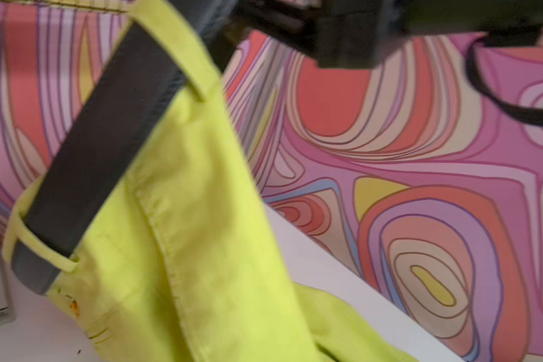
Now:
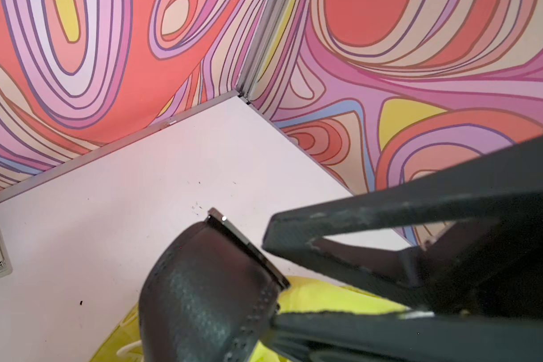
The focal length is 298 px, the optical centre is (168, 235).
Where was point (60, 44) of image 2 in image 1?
hidden
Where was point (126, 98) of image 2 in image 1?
hidden
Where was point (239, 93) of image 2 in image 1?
hidden
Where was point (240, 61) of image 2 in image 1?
hidden
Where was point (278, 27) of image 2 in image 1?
[261, 121]
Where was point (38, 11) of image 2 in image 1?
[66, 101]
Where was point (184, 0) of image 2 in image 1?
hidden
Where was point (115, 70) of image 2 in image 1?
hidden
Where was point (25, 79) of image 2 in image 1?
[48, 151]
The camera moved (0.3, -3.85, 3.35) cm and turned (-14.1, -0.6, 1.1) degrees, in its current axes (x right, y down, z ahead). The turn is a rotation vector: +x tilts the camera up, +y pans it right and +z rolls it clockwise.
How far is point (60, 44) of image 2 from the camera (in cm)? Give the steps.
Same point in image 1: hidden, so can't triangulate
Depth ~ 42.2 cm
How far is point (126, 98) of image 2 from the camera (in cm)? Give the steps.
Same point in image 1: hidden, so can't triangulate
Depth ~ 56.2 cm
